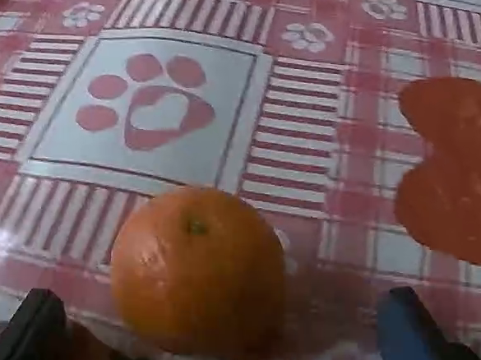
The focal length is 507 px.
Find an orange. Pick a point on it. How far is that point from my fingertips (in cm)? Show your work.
Where the fingertips would meet: pixel (223, 304), depth ≈ 12.9 cm
Orange: pixel (198, 282), depth ≈ 9.9 cm
Forward = object depth - fingertip depth = 9.9 - 12.9 = -3.0 cm
Right of the fingertips ≈ -0.5 cm
Down from the fingertips ≈ -1.3 cm
Distance = √(forward² + right² + down²) = √((-3.0)² + (-0.5)² + (-1.3)²) = 3.3 cm
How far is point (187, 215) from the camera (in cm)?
10.6
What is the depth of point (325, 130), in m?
0.157
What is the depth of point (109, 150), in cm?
15.7
